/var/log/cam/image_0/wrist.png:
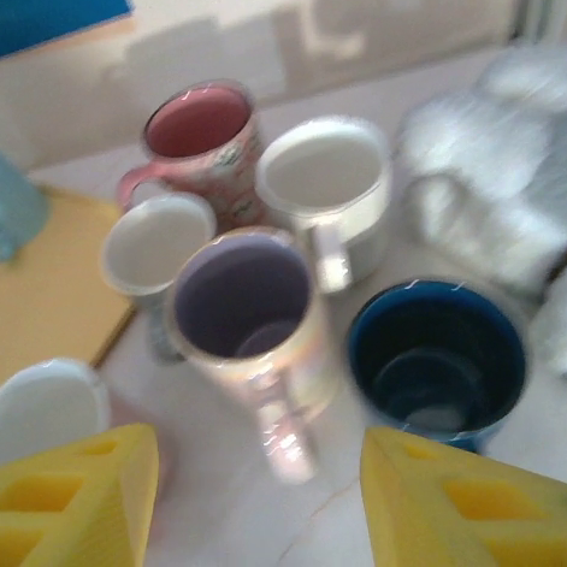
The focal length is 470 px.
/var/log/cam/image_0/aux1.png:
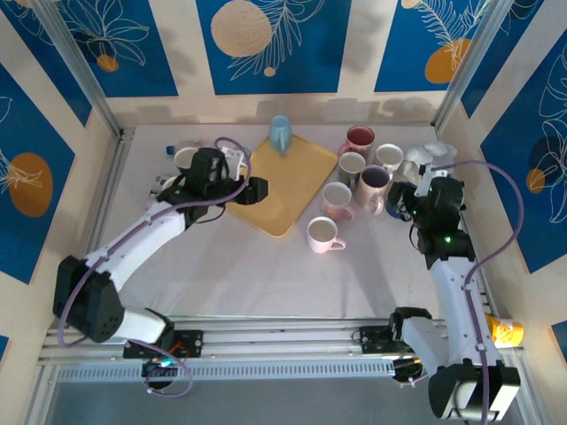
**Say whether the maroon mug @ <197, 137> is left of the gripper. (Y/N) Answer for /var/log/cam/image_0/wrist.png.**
Y.

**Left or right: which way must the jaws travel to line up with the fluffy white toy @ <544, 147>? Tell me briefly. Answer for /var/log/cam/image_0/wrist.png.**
Easy: right.

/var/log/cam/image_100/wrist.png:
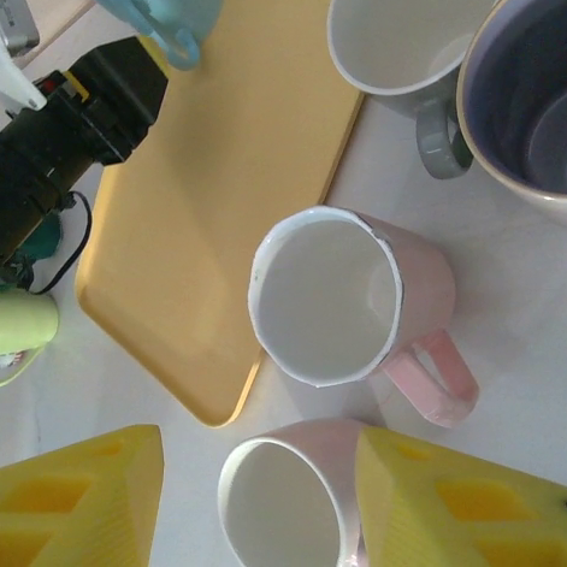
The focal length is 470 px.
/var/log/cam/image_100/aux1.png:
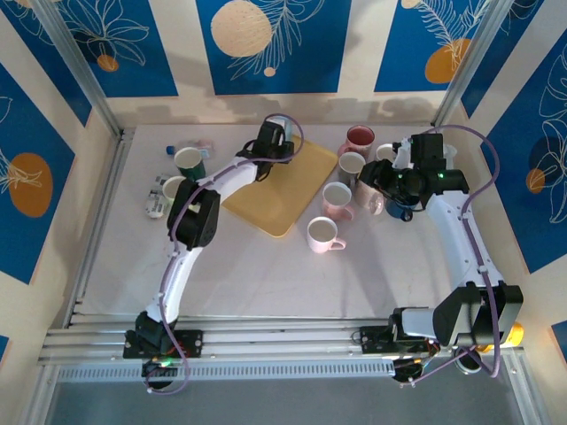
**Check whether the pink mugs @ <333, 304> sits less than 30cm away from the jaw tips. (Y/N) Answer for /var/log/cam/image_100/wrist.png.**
Y.

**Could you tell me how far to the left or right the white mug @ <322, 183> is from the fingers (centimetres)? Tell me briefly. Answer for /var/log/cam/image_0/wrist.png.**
4.0cm right or so.

